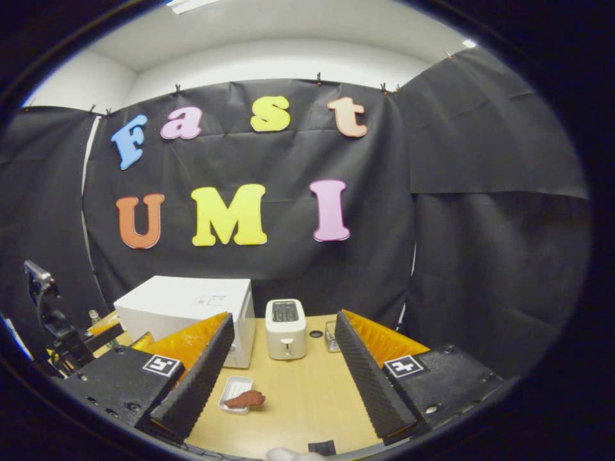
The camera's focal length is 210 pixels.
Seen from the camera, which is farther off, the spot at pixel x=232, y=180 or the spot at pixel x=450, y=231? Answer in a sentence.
The spot at pixel x=232, y=180 sits farther back.
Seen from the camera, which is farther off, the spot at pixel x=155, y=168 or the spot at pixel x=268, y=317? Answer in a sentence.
The spot at pixel x=155, y=168 sits farther back.
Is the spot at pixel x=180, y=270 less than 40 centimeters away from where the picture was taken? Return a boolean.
false
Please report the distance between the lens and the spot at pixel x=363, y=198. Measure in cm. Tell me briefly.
Looks like 95.1 centimeters.
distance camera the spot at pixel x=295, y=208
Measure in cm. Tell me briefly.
92.0 centimeters or so.
